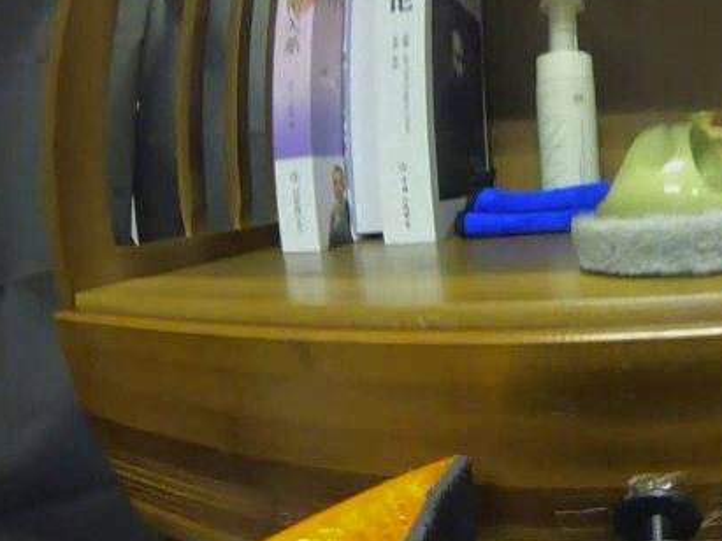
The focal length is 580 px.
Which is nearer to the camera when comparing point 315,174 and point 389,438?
point 389,438

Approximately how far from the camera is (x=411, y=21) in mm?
320

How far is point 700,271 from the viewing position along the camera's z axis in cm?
16.5

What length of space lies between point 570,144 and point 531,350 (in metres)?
0.261

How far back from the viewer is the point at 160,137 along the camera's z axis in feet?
2.755

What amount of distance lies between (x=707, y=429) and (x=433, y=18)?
0.313 metres

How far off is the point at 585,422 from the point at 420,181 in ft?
0.714

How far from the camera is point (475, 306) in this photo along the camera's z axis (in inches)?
6.63

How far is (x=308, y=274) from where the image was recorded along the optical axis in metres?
0.267

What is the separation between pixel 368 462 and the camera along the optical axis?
0.185m

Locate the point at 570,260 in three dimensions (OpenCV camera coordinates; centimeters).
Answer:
(8.4, -0.4, 22.3)

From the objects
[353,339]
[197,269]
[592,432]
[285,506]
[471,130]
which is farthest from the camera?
[471,130]

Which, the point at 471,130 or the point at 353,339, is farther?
the point at 471,130

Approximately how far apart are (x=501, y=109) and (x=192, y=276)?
317mm

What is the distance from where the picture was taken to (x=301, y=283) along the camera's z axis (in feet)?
0.800

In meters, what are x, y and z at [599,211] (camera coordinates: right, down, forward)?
(0.085, -0.024, 0.193)

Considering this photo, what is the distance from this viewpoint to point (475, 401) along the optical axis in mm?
161
